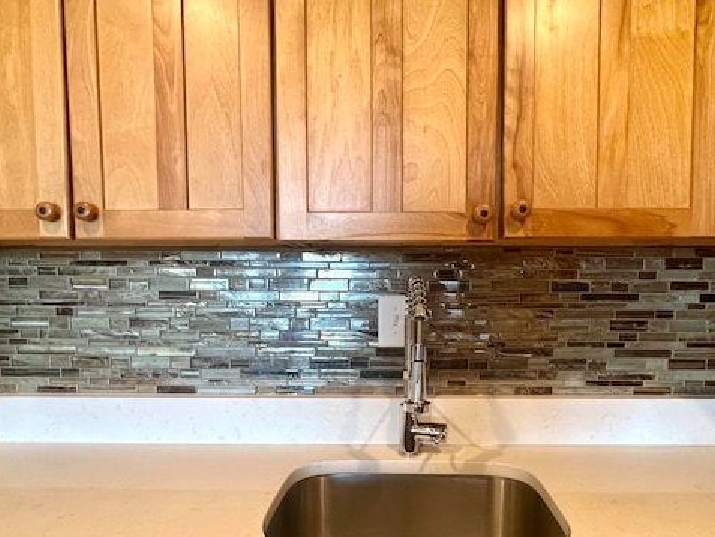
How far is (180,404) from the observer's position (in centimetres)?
127

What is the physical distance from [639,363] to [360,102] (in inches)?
34.9

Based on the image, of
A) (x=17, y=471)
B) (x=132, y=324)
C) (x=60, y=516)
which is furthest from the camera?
(x=132, y=324)

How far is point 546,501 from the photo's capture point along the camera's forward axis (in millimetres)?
947

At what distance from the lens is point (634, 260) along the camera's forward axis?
4.01ft

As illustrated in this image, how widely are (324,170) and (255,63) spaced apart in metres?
0.23

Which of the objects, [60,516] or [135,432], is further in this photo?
[135,432]

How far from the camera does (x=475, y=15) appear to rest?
3.19 ft

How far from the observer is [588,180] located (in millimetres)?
962

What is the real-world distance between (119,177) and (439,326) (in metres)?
0.74

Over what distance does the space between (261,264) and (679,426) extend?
1062mm

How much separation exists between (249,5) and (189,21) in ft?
0.37

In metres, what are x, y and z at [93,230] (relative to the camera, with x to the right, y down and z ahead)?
(-0.49, -0.07, 1.03)

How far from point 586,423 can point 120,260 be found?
1173mm

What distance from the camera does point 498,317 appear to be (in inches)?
49.2

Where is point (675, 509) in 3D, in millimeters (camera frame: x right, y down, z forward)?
(549, 415, 862)

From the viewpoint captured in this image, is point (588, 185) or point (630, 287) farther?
point (630, 287)

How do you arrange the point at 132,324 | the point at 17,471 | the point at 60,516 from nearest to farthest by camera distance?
the point at 60,516
the point at 17,471
the point at 132,324

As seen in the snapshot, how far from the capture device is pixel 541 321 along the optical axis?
49.0 inches

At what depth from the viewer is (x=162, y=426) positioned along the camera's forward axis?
127cm

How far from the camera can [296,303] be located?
1285 mm

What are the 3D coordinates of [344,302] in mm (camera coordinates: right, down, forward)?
(-30, 82, 1275)
